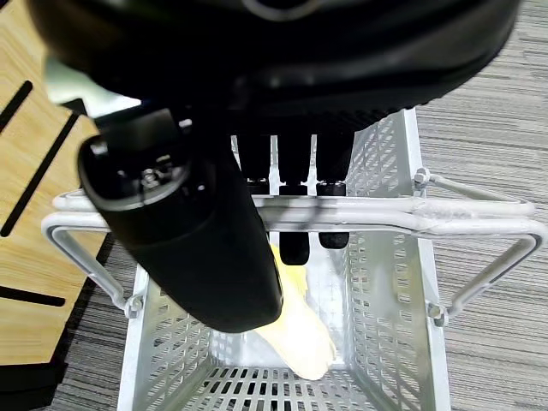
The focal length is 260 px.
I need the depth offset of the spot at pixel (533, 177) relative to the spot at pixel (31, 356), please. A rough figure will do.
215 mm.
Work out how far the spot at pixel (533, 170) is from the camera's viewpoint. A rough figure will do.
677 mm.
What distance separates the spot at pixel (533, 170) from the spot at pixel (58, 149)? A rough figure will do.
1103 mm.
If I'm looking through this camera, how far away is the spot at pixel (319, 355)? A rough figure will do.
323 mm.
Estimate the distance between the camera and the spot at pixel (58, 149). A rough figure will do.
478 mm.
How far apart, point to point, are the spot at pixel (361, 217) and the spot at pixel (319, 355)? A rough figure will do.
291 mm.
